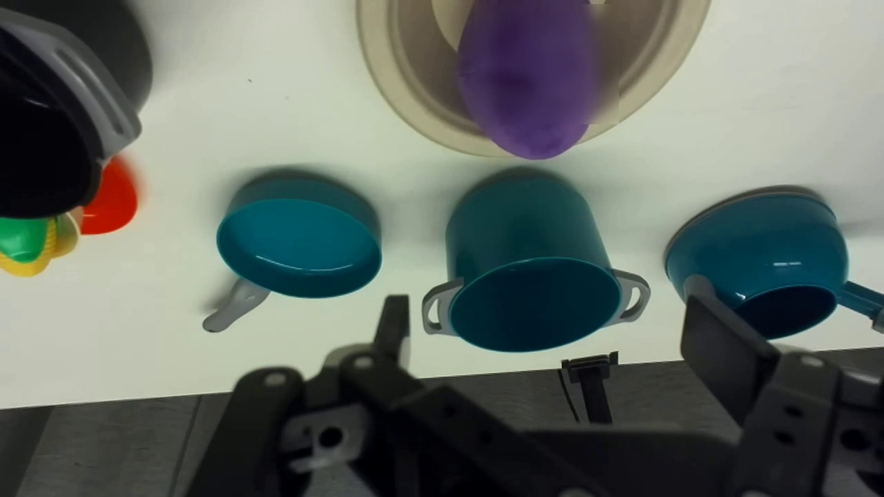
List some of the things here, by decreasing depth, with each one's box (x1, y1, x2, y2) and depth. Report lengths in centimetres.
1. teal saucepan: [423, 173, 651, 352], 40.9 cm
2. teal saucepan: [217, 177, 382, 298], 39.3 cm
3. teal saucepan: [664, 187, 884, 339], 34.8 cm
4. beige bowl: [357, 0, 711, 157], 25.2 cm
5. purple toy eggplant: [459, 0, 599, 159], 21.6 cm
6. black pot: [0, 0, 152, 218], 18.5 cm

